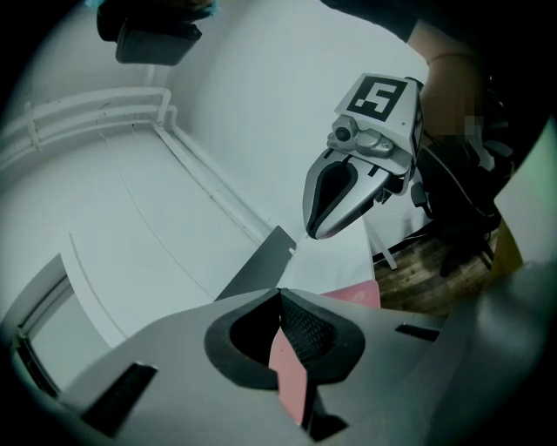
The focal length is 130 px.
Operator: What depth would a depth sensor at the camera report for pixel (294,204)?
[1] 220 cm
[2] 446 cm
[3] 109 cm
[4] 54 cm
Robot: [3]
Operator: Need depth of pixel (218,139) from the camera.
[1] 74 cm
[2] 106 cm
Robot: [2]
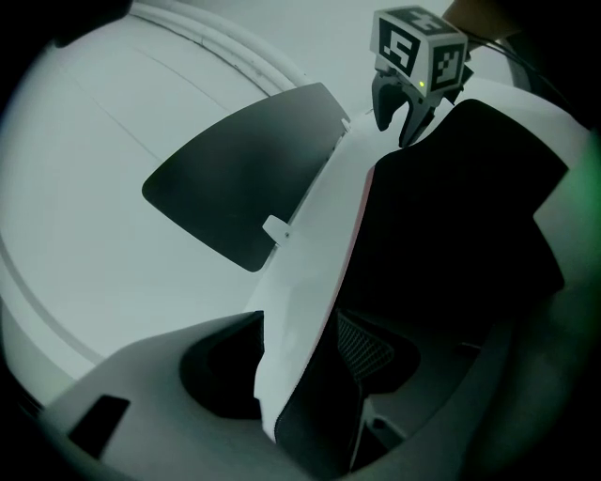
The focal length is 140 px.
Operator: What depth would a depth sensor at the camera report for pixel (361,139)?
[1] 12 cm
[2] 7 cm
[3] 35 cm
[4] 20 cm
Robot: [3]
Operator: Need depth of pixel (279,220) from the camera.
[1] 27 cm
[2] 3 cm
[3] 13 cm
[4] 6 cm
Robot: [1]
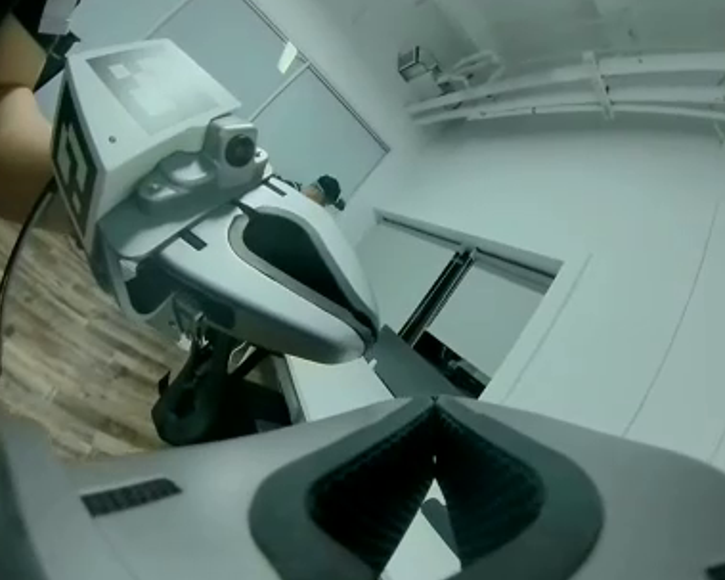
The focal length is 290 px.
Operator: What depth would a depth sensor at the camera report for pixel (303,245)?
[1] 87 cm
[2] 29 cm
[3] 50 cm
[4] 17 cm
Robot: [4]
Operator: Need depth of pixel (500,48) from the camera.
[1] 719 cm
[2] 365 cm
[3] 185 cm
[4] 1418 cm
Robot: [3]
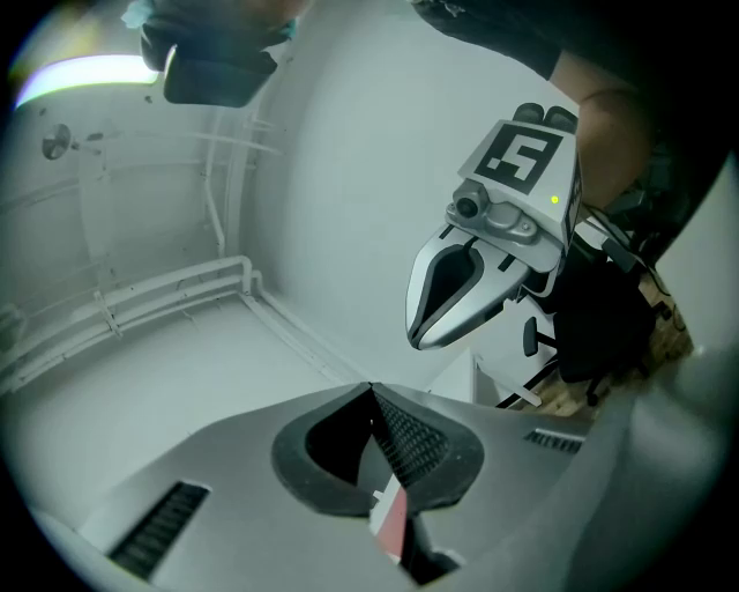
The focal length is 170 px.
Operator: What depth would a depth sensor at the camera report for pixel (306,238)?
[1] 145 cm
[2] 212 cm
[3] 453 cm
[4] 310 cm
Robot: [1]
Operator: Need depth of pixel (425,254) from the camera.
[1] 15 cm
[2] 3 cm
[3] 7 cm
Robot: [1]
